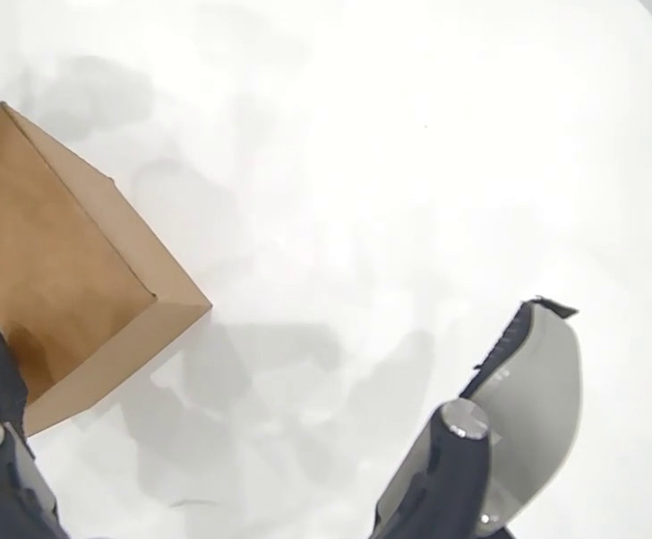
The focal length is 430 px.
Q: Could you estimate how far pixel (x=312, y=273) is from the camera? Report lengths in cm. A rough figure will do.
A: 20cm
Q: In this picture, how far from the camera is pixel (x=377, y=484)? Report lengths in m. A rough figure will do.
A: 0.19m
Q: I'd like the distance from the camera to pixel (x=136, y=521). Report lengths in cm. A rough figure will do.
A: 18cm
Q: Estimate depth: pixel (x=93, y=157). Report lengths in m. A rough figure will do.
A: 0.20m
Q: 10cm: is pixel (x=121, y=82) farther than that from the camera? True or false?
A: true
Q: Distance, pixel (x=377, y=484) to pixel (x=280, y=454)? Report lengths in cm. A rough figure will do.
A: 4cm
